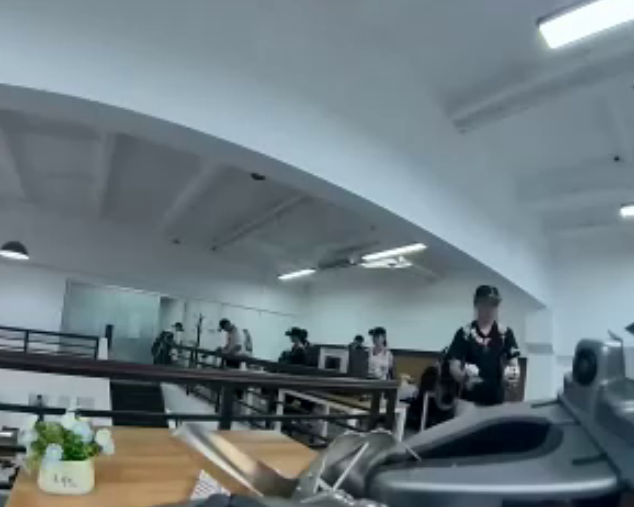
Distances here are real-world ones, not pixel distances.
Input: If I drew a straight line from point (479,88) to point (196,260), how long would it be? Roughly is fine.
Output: 5.0 metres
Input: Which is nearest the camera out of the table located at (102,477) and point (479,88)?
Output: The table located at (102,477)
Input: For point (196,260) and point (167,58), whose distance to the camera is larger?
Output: Point (196,260)
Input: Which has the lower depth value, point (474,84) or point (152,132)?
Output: Point (152,132)
